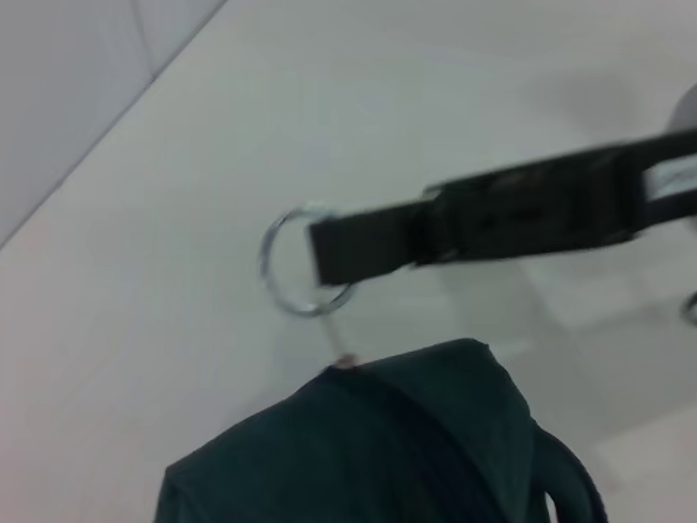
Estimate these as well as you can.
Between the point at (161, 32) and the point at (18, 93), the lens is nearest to the point at (18, 93).
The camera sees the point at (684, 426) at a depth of 452 millimetres.
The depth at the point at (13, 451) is 440 millimetres.
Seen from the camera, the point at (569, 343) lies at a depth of 482 millimetres.
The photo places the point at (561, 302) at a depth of 497 millimetres.
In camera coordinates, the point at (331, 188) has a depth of 551 millimetres.
